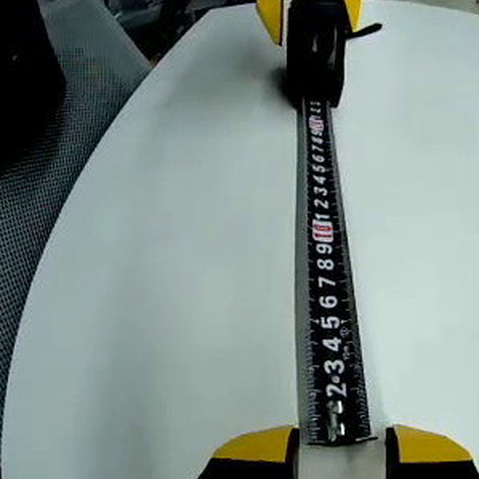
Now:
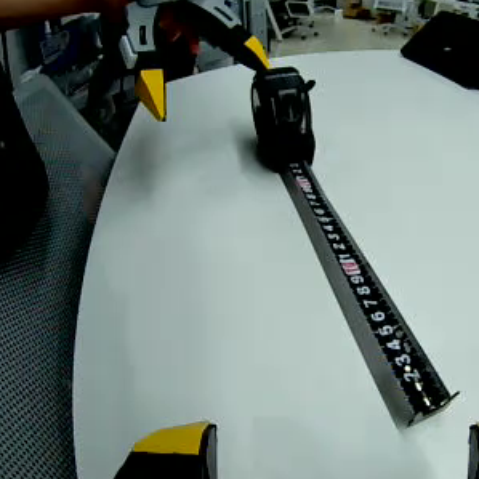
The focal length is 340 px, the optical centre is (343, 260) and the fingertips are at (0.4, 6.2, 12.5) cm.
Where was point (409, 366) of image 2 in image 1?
[339, 376]
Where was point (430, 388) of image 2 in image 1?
[352, 415]
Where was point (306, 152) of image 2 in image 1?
[331, 91]
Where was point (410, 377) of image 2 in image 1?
[334, 391]
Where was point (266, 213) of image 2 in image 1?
[267, 153]
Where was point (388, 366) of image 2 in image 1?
[311, 369]
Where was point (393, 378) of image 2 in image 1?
[311, 387]
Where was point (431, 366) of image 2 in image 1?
[364, 386]
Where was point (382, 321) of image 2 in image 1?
[330, 309]
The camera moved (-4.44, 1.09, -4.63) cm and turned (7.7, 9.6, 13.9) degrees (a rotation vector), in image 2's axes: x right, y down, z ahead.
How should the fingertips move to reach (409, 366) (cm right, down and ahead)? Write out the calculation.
Same point in image 1: (339, 376)
Lens distortion: small
Without the rotation = (339, 376) rotated by (-7.7, -9.6, -13.9) degrees = (316, 435)
Parallax in x = 316 - 409 = -93 px
Pixels from centre = 316 - 343 = -27 px
Depth = (focal length * move right - pixels from centre * move ahead) / parallax = (340 * (-4.44) - (-27) * (-4.63)) / (-93) = (-1509.6 - 125.01) / (-93) = -1634.61 / (-93) = 17.6 cm
Right of the camera ~ 3.6 cm
Down from the camera ~ 5.7 cm
Offset = (right, down, depth) - fingertips = (3.6, 5.7, 17.6) - (0.4, 6.2, 12.5) = (3.2, -0.5, 5.1) cm
Between the fingers? no
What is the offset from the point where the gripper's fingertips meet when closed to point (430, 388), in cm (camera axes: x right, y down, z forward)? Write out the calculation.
Same point in image 1: (352, 415)
Lens distortion: significant, but it mostly cancels in the depth
Without the rotation = (352, 415) rotated by (-7.7, -9.6, -13.9) degrees = (340, 474)
Parallax in x = 340 - 430 = -90 px
Pixels from centre = 340 - 343 = -3 px
Depth = (focal length * move right - pixels from centre * move ahead) / parallax = (340 * (-4.44) - (-3) * (-4.63)) / (-90) = (-1509.6 - 13.89) / (-90) = -1523.49 / (-90) = 16.9 cm
Right of the camera ~ 4.7 cm
Down from the camera ~ 6.8 cm
Offset = (right, down, depth) - fingertips = (4.7, 6.8, 16.9) - (0.4, 6.2, 12.5) = (4.3, 0.6, 4.4) cm
Between the fingers? no
